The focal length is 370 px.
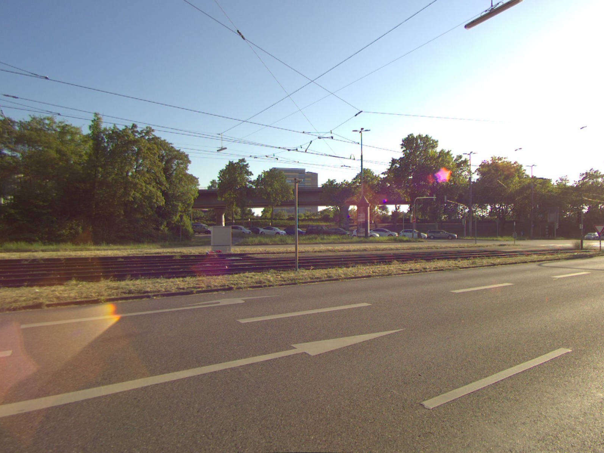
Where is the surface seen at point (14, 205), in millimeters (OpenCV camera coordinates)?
(-22829, -1558, 29956)

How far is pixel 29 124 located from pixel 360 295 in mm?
41956

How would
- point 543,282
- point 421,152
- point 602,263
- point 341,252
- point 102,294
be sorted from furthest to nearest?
point 421,152
point 341,252
point 602,263
point 543,282
point 102,294

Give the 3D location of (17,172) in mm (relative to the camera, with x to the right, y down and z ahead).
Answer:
(-30212, -5518, 40176)

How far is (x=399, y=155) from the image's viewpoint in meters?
66.6

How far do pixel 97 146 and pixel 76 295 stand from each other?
110ft

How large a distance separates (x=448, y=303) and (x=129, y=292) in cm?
687

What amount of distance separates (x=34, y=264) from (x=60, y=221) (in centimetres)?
2124

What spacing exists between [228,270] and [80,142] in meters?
38.3

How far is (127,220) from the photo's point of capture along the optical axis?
35051 millimetres

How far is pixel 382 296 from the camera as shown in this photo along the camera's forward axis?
315 inches

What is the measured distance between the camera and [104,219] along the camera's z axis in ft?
113

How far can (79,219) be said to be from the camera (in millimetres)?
32734

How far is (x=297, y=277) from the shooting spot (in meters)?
10.9

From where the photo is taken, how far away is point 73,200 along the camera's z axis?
3386 cm

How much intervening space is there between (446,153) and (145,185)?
1906 inches

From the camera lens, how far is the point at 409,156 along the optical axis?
6533 centimetres

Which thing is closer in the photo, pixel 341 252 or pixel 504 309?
pixel 504 309

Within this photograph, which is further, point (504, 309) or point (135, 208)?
point (135, 208)

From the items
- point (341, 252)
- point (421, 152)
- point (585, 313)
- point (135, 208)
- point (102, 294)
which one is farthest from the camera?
point (421, 152)

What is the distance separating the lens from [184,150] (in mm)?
42887

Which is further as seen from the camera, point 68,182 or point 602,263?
point 68,182

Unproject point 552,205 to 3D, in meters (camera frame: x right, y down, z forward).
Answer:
(50.26, -4.02, 73.57)
